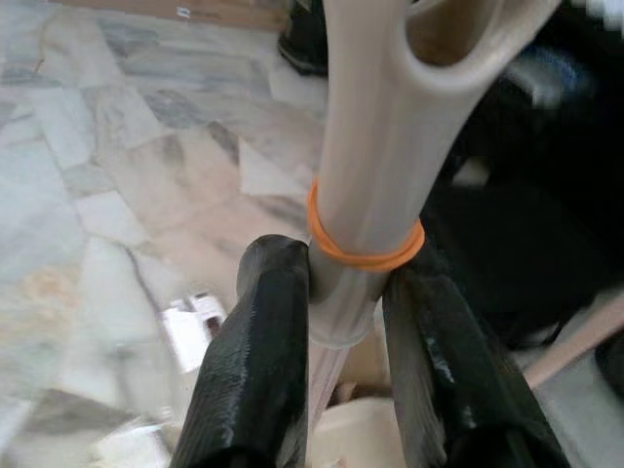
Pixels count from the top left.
### What's the z-distance of the spot at (121, 448) from the camera (millimetres)? Format: JSON
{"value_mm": 678}

### What's the z-distance of the spot at (155, 332) from the camera (millimetres)? Format: JSON
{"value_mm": 825}

### What's the z-distance of the spot at (29, 101) from the camera (millimetres)? Format: JSON
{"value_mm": 1126}

